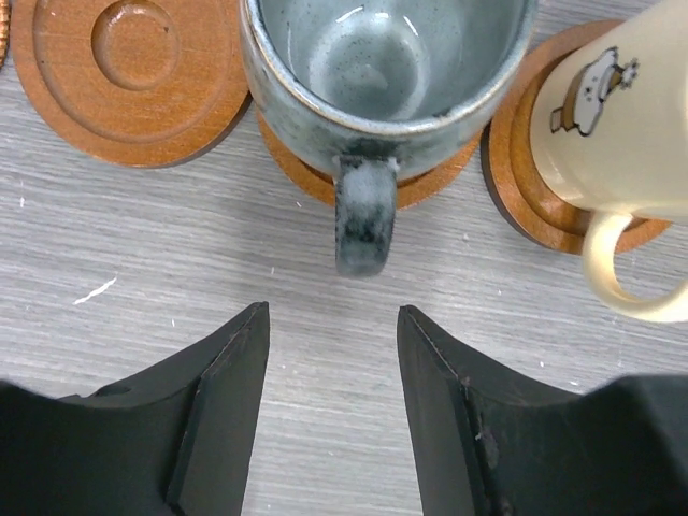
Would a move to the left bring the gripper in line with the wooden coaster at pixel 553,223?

no

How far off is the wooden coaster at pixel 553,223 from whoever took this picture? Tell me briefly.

Roughly 0.207 m.

